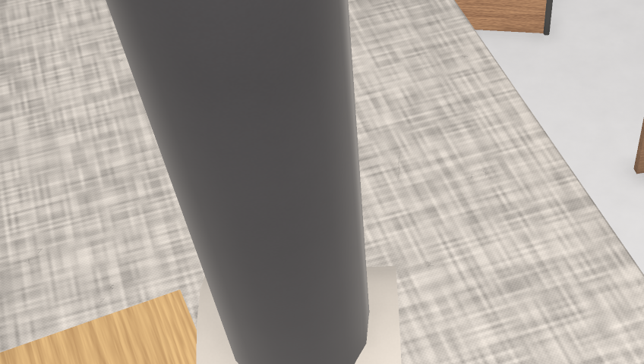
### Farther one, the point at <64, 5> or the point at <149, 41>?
the point at <64, 5>

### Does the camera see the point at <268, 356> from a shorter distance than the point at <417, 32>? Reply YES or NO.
YES

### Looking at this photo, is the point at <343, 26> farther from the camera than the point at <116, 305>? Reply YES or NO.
NO

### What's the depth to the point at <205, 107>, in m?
~0.226 m

